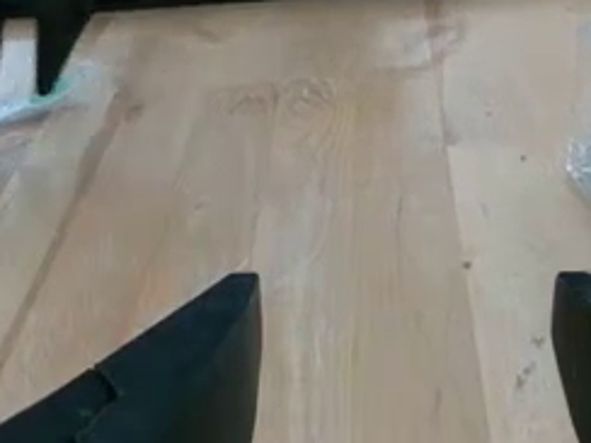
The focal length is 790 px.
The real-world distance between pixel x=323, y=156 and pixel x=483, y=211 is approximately 9.3 centimetres.
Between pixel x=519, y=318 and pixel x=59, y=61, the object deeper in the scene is pixel x=59, y=61.
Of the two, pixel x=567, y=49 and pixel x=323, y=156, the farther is pixel x=567, y=49.
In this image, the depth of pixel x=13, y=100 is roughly 50.1 centimetres.
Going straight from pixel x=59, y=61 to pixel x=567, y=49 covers 30.4 centimetres.
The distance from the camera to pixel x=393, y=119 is 43.4 centimetres.
